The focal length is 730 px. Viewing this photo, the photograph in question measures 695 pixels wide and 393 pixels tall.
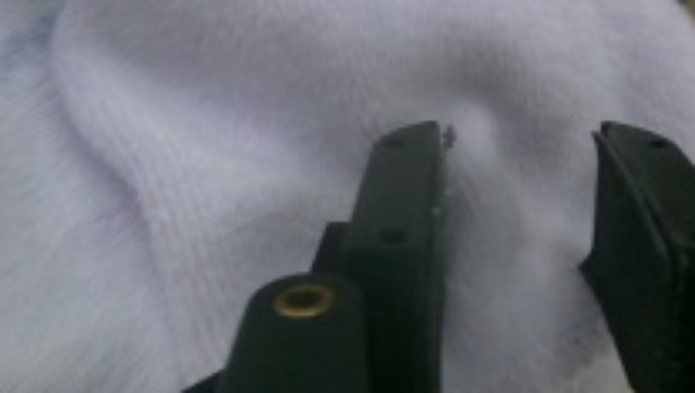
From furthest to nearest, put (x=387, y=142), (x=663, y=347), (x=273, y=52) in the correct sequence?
1. (x=273, y=52)
2. (x=387, y=142)
3. (x=663, y=347)

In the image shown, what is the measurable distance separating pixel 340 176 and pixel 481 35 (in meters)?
0.03

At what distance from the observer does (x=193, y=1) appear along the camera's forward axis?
0.13 m

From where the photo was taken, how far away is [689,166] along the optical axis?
0.09 m

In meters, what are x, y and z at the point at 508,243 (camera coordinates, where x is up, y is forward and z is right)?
(-0.007, 0.109, 0.025)

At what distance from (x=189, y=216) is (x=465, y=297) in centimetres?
4.3

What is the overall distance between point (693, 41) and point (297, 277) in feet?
0.32

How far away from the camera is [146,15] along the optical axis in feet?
0.41

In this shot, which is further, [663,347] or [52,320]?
[52,320]

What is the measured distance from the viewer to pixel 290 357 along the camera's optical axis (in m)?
0.07

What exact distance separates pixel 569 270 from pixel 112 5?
0.285 ft

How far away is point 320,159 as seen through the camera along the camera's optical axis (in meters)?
0.13

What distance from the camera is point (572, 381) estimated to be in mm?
102

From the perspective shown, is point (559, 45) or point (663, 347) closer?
point (663, 347)

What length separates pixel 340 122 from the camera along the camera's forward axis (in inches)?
4.83

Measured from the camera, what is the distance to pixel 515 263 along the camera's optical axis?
0.11m

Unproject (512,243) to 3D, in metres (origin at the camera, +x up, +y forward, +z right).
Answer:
(-0.007, 0.109, 0.025)

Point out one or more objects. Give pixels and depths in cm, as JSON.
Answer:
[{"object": "towel", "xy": [75, 38], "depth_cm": 13.2}]
